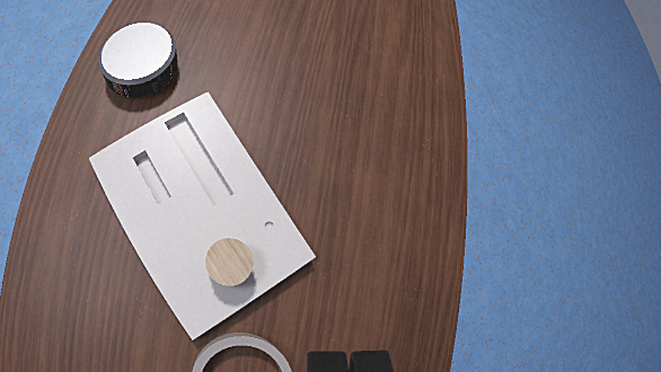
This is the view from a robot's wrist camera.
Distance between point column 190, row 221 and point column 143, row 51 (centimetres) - 18.6 cm
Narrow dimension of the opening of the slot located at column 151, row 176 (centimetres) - 1.4 cm
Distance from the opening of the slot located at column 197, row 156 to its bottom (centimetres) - 1.1 cm
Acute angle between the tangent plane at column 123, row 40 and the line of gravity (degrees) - 90°
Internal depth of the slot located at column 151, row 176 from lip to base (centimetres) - 1.1 cm
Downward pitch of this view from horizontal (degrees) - 65°
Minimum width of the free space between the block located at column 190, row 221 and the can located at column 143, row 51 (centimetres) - 3.8 cm
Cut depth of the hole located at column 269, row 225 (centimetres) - 0.4 cm
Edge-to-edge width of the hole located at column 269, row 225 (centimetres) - 0.9 cm
